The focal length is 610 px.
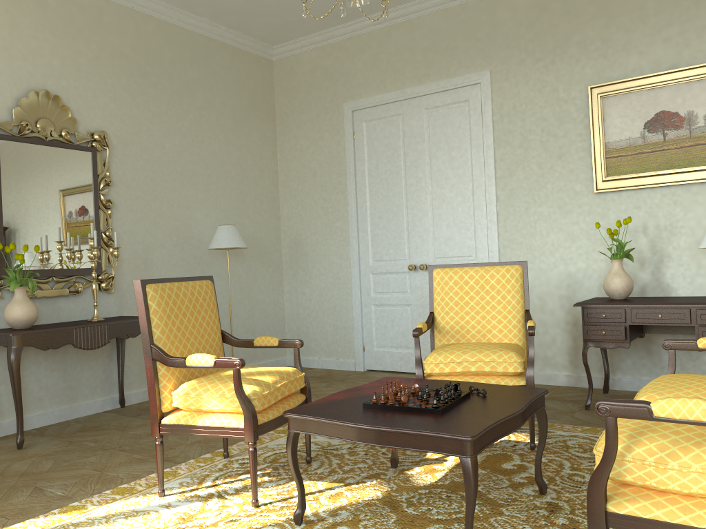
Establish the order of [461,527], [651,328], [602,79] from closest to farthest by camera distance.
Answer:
1. [461,527]
2. [651,328]
3. [602,79]

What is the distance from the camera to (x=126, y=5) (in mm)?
5394

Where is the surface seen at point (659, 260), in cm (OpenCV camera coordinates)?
(240, -3, 478)

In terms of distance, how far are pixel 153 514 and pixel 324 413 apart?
0.98 metres

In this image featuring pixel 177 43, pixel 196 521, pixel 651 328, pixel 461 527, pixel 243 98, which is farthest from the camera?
pixel 243 98

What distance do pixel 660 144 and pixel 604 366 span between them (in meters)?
1.79

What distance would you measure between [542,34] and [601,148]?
3.76 ft

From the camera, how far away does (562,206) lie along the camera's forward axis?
520 cm

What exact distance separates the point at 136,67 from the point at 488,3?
3.22 m

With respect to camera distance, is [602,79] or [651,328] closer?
[651,328]

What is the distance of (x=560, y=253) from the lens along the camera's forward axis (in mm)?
5216

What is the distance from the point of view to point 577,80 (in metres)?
5.10

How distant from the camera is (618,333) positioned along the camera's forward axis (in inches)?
165

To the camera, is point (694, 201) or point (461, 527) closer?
point (461, 527)

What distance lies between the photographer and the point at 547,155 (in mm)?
5254

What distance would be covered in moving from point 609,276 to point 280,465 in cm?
276

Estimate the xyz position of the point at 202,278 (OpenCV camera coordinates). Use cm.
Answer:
(-87, 8, 354)

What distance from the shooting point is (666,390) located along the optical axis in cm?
236

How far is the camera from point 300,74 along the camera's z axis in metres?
6.77

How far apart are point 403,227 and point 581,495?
3628mm

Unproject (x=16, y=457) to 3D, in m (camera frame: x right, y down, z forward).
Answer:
(-2.11, 1.21, 3.84)

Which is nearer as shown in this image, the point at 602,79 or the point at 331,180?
the point at 602,79

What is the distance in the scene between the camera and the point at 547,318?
5.29 metres
